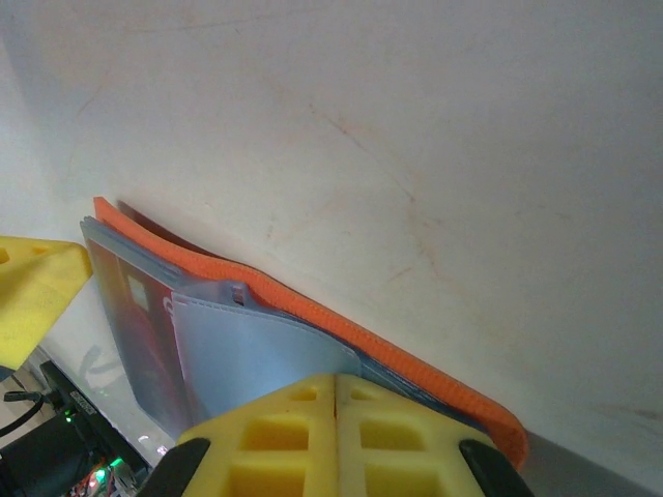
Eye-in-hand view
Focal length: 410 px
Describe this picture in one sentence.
Yellow gripper fingers are at a grey card holder with a clear pocket, next to an orange strip of cloth-like material on a scuffed white surface.
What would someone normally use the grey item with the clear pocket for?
It is normally used to hold and protect cards.
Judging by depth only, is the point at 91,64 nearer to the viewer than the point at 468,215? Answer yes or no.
no
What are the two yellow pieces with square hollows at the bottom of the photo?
They are the fingers of the gripper.
